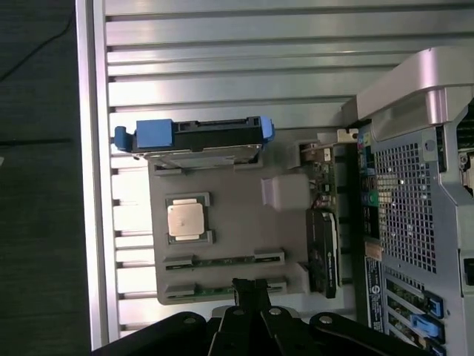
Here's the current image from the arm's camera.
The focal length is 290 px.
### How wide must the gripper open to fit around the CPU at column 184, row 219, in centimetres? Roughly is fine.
4 centimetres

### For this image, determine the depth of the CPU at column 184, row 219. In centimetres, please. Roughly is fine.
35 centimetres

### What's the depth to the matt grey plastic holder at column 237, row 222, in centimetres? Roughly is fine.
37 centimetres

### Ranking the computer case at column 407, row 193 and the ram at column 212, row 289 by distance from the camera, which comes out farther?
The ram

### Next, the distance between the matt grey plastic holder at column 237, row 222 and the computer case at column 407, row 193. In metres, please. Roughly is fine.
0.19 metres

